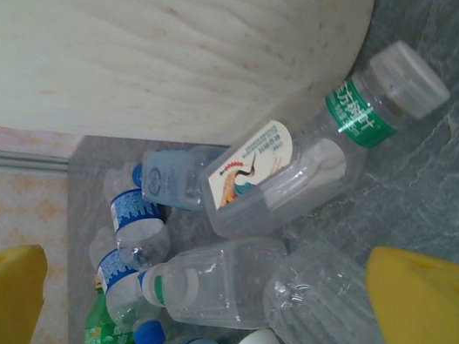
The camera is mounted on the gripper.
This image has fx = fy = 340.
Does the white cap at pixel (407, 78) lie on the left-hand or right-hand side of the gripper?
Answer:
Right.
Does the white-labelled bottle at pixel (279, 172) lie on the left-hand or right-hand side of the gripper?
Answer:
Right.
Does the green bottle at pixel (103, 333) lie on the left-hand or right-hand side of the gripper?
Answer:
Left.
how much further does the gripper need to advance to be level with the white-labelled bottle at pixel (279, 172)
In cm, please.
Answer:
10.3 cm.
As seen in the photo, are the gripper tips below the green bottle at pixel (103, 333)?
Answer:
No.
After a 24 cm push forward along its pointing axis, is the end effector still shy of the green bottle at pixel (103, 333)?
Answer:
No.
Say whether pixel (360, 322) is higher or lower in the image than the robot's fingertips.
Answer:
Lower.
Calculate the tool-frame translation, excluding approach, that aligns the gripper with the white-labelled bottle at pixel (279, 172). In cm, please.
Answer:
4.3 cm right, 3.6 cm down.
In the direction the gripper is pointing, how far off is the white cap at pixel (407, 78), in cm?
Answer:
9.1 cm.
